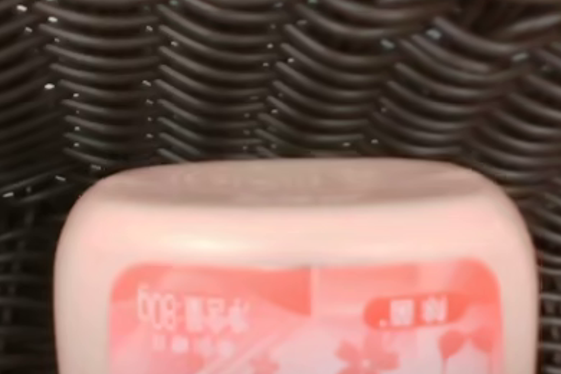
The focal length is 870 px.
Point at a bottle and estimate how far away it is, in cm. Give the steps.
Pixel: (298, 338)
Edge pixels: (56, 338), (535, 338)
Apparent size = 535 − 56 = 479 px
True size ≈ 5.2 cm
Depth = focal length × true size / apparent size = 870 × 5.2 / 479 = 9.4 cm
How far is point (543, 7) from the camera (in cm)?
13.9
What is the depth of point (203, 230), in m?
0.088
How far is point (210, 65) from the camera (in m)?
0.162
